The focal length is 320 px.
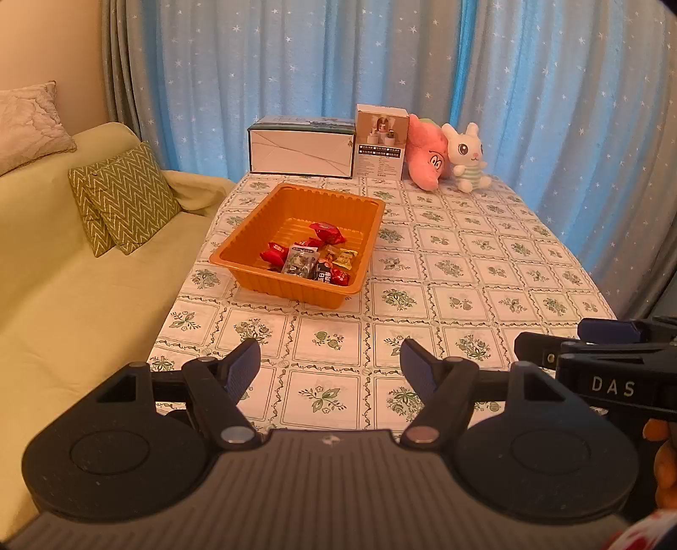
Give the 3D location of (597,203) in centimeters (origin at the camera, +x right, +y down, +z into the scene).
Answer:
(104.9, -24.9, 88.8)

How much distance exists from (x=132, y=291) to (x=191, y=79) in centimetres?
90.6

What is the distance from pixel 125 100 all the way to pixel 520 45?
1675mm

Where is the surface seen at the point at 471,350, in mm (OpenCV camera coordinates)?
(194, 114, 392)

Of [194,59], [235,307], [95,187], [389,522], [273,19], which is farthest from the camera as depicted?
[194,59]

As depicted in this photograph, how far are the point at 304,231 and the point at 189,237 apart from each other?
0.74 m

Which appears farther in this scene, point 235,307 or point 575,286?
point 575,286

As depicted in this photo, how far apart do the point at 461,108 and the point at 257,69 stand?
73.5cm

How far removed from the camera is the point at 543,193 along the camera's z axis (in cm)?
96.4

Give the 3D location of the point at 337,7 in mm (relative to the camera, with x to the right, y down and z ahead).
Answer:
(24, -887, 807)

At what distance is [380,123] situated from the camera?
2.385 feet

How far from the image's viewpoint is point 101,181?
93.9 cm

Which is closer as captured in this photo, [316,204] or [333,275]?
[333,275]

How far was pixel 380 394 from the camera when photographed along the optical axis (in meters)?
0.34

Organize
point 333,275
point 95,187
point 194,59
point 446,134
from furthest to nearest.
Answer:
point 194,59 > point 95,187 > point 446,134 > point 333,275

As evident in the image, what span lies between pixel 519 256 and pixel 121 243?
1.29 meters

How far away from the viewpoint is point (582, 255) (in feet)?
3.44

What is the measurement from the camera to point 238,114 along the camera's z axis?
1.12 metres

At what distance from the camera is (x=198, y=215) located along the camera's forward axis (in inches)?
49.98

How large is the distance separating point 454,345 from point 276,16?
1.12 m

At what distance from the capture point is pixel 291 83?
3.215ft

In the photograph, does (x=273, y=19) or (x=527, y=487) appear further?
(x=273, y=19)

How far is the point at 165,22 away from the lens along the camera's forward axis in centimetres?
89.9
